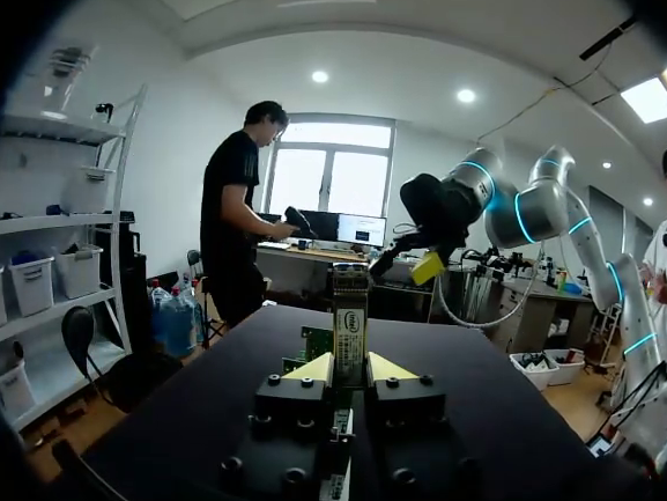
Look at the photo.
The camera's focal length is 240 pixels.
Which has the larger distance to the camera, the optical module seen at column 349, row 323 or the point at column 499, row 93? Answer in a sentence.

Measured from the camera, the farther of the optical module seen at column 349, row 323 and the point at column 499, row 93 is the point at column 499, row 93.

Next, the distance between the point at column 466, row 355 and the optical module seen at column 349, row 323. Roughly is fine. Answer in a sentence.

Going straight from the point at column 466, row 355 to the optical module seen at column 349, row 323 covers 0.5 m.

From where this photo was taken, how far away is the point at column 382, row 130? Roughly is fine. Answer in a sentence.

Along the camera's viewing axis, the point at column 382, row 130 is 3.0 m out.

depth of the point at column 432, row 102
Roughly is fine. Answer in a sentence.

The distance between the camera and the point at column 432, row 102 comes out to 2.2 m.

Given the point at column 466, row 355 and the point at column 341, row 175, return the one closer to the camera. Answer in a sentence.

Looking at the point at column 466, row 355 and the point at column 341, row 175, what sits nearer the lens is the point at column 466, row 355.

Would the point at column 245, row 162 be more than 1.2 m from the camera in this shot?

no

Compute the depth of the point at column 539, row 278 in camera coordinates. Roughly is fine. Answer in a sentence.

The image puts the point at column 539, row 278 at a depth of 2.2 m.

How far apart are the point at column 382, row 130 and the point at column 539, row 278 in real space, point to point? Roughly is fine. Answer in a sentence.

The point at column 382, row 130 and the point at column 539, row 278 sit about 2.9 m from each other.

